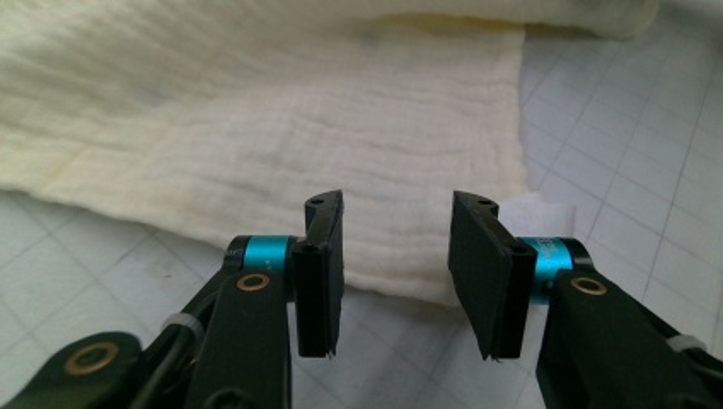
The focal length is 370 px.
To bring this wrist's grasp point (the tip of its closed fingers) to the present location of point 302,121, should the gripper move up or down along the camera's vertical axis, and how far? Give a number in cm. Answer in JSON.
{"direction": "up", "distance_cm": 4.1}

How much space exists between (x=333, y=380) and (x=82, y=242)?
0.090 metres

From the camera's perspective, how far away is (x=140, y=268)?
0.377 ft

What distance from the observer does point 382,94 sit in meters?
0.165

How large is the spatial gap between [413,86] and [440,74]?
0.056 ft

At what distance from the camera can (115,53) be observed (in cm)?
15.1

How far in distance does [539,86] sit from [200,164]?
0.521ft

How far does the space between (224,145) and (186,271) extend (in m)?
0.051

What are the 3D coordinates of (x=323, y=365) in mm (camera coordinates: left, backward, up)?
(11, -107, -46)

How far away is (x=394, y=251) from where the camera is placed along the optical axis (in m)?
0.127

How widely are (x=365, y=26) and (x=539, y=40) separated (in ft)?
0.313

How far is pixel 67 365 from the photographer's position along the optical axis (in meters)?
0.052

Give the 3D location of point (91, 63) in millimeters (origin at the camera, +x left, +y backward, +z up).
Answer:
(110, -149, 57)

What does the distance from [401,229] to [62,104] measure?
0.140 m

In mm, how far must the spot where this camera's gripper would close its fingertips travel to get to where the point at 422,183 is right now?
36

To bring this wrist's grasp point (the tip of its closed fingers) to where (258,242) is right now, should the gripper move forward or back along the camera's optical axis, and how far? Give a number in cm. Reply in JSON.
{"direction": "back", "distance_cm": 3.1}

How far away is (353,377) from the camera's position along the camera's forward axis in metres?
0.106

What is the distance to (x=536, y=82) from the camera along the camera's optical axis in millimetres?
181

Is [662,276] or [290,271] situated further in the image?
[662,276]

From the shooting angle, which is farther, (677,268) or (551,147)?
(551,147)

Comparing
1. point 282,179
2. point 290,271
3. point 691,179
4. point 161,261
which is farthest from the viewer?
point 691,179

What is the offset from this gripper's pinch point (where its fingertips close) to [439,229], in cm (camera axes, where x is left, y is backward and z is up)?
(-1.8, -2.0, -0.1)

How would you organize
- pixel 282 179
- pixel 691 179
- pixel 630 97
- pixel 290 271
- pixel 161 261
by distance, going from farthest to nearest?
pixel 630 97
pixel 691 179
pixel 282 179
pixel 161 261
pixel 290 271

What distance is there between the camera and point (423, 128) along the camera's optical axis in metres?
0.158

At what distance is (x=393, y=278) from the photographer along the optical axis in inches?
4.81

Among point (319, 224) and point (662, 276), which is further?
point (662, 276)

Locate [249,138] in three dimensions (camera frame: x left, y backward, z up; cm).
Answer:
(4.4, -14.5, 2.6)
